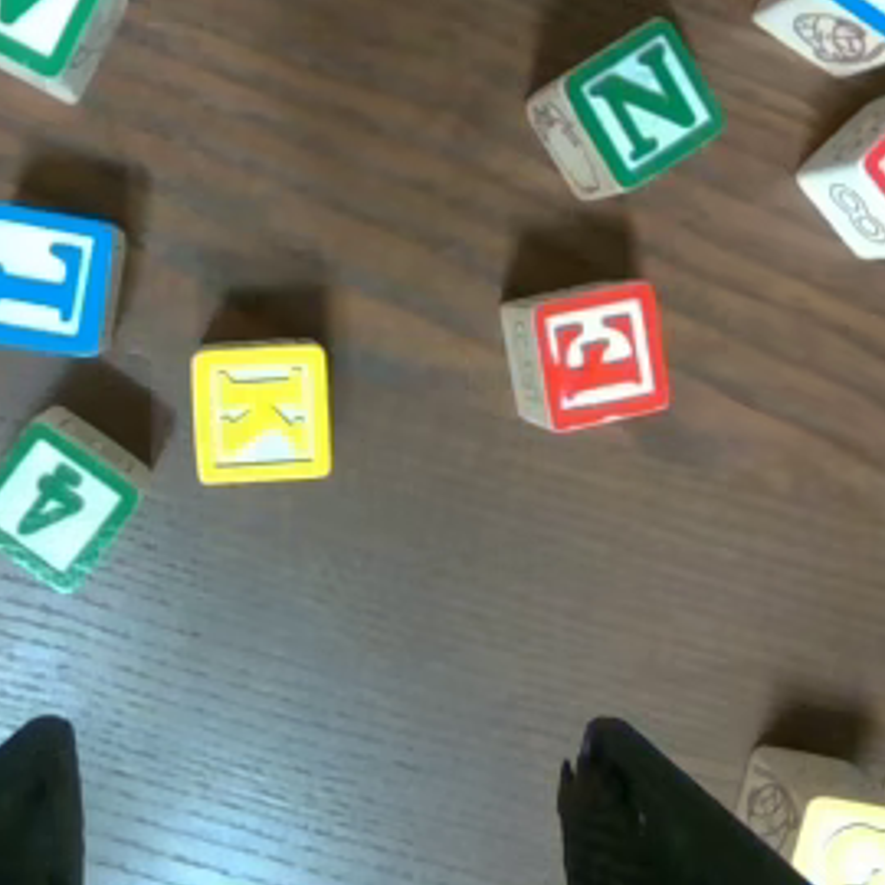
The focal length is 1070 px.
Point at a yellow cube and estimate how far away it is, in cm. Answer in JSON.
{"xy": [260, 381], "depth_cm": 23.9}
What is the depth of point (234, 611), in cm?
27.5
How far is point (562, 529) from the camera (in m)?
0.28
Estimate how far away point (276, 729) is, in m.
0.28
